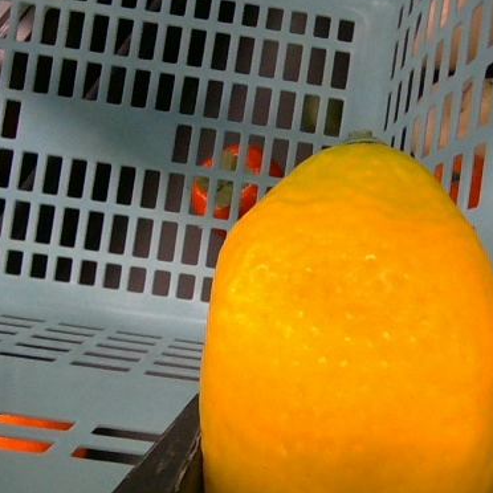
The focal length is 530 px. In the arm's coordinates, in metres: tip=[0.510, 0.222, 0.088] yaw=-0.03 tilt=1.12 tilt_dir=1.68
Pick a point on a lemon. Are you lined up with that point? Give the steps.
Lemon: pixel (351, 377)
Spot straight below the gripper: (333, 406)
Error right in the image: about 0.008 m
Error up in the image: about -0.009 m, after correcting for the viewing angle (in raw pixels, the point is above the landing spot)
Image right, in the arm's axes = (cos(yaw), sin(yaw)) = (cos(-0.03), sin(-0.03)) = (1.000, -0.030)
Image up, in the arm's axes = (-sin(yaw), cos(yaw)) = (0.030, 1.000)
Move = error right * image right + error up * image up = 0.008 * (1.000, -0.030) + (-0.009) * (0.030, 1.000) = (0.008, -0.009) m
Target = tip + move = (0.510, 0.222) + (0.008, -0.009) = (0.518, 0.213) m
Length of the move = sqrt(0.008^2 + (-0.009)^2) = 0.012 m
Lined up (within 0.02 m)? 0.012 < 0.02, so yes
